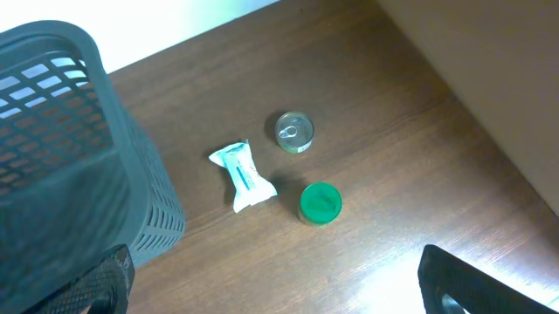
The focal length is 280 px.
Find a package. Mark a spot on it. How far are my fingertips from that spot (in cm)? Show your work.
Where the fingertips would meet: pixel (276, 260), depth ≈ 9.5 cm
Package: pixel (231, 157), depth ≈ 52.3 cm
Forward = object depth − fingertip depth = 52.3 − 9.5 = 42.8 cm
Right of the fingertips ≈ -8.3 cm
Down from the fingertips ≈ -3.3 cm
Straight-line distance = √(forward² + right² + down²) = √(42.8² + (-8.3)² + (-3.3)²) = 43.7 cm
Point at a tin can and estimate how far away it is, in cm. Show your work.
Pixel: (293, 126)
Edges: (294, 112), (294, 153)
Size in pixels = 153 − 112 = 41 px
Physical size ≈ 8.0 cm
Depth = focal length × physical size ÷ size in pixels = 280 × 8.0 ÷ 41 = 54.6 cm
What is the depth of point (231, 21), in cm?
67.5
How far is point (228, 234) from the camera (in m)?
0.516
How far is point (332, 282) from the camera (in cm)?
48.7
